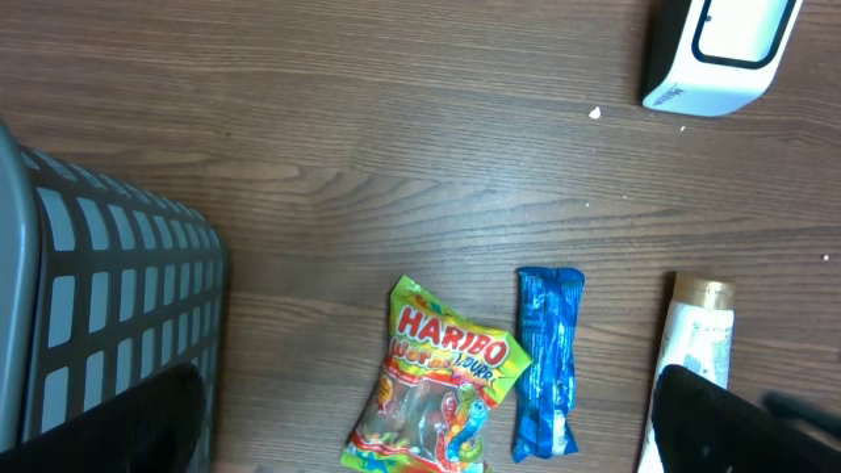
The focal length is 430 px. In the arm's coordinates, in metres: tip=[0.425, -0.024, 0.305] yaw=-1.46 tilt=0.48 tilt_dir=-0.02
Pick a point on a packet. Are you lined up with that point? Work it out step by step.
Packet: pixel (454, 363)
Going straight down, the gripper lands at: (398, 279)
Error right in the picture ≈ 0.050 m
Error up in the picture ≈ -0.070 m
Picture right, in the arm's axes = (cos(yaw), sin(yaw)) = (cos(-1.46), sin(-1.46)) = (0.111, -0.994)
Picture up, in the arm's axes = (-sin(yaw), cos(yaw)) = (0.994, 0.111)
Move = error right * picture right + error up * picture up = 0.050 * (0.111, -0.994) + (-0.070) * (0.994, 0.111) = (-0.064, -0.057) m
New position = tip + move = (0.425, -0.024) + (-0.064, -0.057) = (0.361, -0.081) m
Length of the move = sqrt((-0.064)^2 + (-0.057)^2) = 0.086 m
Lined up (within 0.02 m)? 0.086 >= 0.02, so no
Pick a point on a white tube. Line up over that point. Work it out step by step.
White tube: pixel (699, 319)
Going straight down, the gripper lands at: (398, 279)
Error right in the picture ≈ 0.269 m
Error up in the picture ≈ -0.030 m
Picture right, in the arm's axes = (cos(yaw), sin(yaw)) = (cos(-1.46), sin(-1.46)) = (0.111, -0.994)
Picture up, in the arm's axes = (-sin(yaw), cos(yaw)) = (0.994, 0.111)
Move = error right * picture right + error up * picture up = 0.269 * (0.111, -0.994) + (-0.030) * (0.994, 0.111) = (0.000, -0.271) m
New position = tip + move = (0.425, -0.024) + (0.000, -0.271) = (0.425, -0.295) m
Length of the move = sqrt(0.000^2 + (-0.271)^2) = 0.271 m
Lined up before the move (within 0.02 m)? 0.271 >= 0.02, so no
